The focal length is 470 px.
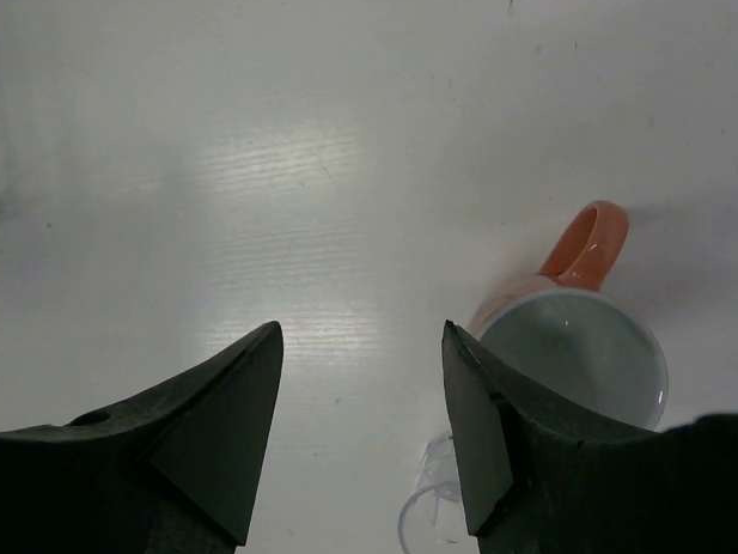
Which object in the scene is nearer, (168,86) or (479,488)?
(479,488)

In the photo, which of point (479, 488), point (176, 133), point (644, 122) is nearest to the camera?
point (479, 488)

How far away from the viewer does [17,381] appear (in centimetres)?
37.2

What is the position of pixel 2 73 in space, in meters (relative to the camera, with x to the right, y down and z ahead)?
(-0.254, -0.141, 0.327)

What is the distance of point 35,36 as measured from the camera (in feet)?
1.04

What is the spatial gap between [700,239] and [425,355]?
0.17 metres

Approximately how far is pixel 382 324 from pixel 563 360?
11.3 cm

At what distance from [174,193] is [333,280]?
12.4 centimetres

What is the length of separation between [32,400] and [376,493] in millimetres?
280

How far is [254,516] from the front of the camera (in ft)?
1.16

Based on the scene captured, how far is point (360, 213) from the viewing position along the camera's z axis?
0.30m

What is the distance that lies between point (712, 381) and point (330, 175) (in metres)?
0.26

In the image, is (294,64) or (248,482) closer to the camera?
(248,482)

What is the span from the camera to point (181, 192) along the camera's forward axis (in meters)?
0.32

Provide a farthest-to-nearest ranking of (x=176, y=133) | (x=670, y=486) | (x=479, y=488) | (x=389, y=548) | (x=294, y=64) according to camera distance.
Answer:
1. (x=389, y=548)
2. (x=176, y=133)
3. (x=294, y=64)
4. (x=479, y=488)
5. (x=670, y=486)

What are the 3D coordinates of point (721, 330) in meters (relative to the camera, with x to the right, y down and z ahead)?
(0.208, 0.032, 0.270)

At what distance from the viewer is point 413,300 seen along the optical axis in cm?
30.1

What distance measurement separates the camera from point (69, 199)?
33.5 centimetres

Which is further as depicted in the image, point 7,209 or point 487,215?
point 7,209

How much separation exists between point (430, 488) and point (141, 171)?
292 mm

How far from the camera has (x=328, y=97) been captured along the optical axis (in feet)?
0.95

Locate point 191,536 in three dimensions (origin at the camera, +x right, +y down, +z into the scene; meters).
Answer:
(-0.031, 0.046, 0.082)

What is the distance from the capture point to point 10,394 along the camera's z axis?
376 millimetres
